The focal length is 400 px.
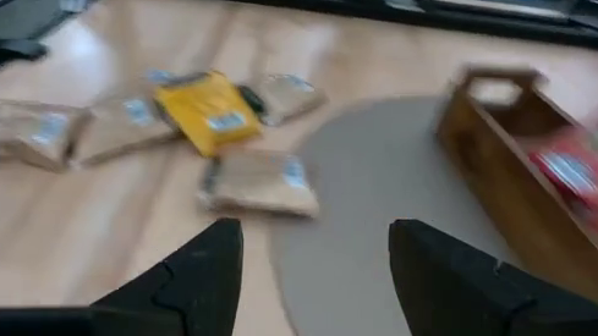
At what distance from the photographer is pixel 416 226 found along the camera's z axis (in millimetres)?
97

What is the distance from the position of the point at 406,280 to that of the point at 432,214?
0.20 meters

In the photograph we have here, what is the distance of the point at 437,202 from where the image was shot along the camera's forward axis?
0.946ft

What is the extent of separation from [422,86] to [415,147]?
120 millimetres

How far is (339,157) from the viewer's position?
0.31 meters

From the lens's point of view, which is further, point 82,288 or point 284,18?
point 284,18

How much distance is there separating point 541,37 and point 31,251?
2.166 feet

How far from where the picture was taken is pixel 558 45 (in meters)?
0.58

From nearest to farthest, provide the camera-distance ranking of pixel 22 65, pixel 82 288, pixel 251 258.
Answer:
pixel 82 288 < pixel 251 258 < pixel 22 65

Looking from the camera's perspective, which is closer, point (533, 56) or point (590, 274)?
point (590, 274)

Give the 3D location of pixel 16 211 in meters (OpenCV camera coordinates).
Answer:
(-0.169, 0.026, 0.226)

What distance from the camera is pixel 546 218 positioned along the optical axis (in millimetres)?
234

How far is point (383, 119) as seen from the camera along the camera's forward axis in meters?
0.36

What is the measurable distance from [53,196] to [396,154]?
0.824 feet

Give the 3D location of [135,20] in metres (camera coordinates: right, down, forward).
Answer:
(-0.197, -0.178, 0.458)

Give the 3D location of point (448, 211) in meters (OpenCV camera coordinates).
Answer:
(0.104, 0.031, 0.282)

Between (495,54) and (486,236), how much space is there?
350mm

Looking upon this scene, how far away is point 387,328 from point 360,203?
0.295 feet

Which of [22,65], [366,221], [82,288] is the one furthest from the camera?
[22,65]

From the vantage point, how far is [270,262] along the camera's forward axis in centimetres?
22.8

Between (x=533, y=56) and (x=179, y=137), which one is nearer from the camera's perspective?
(x=179, y=137)

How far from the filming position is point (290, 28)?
19.77 inches

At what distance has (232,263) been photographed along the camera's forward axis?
8.8 centimetres
